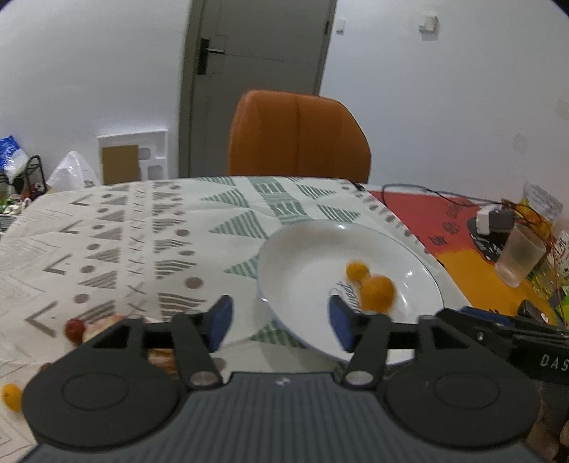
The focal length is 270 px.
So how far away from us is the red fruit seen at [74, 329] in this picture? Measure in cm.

16.9 centimetres

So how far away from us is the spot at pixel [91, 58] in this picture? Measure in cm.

94.0 centimetres

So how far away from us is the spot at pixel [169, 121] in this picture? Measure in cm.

137.4 centimetres

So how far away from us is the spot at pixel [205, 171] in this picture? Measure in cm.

164.2 centimetres

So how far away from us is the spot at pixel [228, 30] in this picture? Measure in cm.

115.6 centimetres

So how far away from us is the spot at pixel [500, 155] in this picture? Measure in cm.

60.1 centimetres

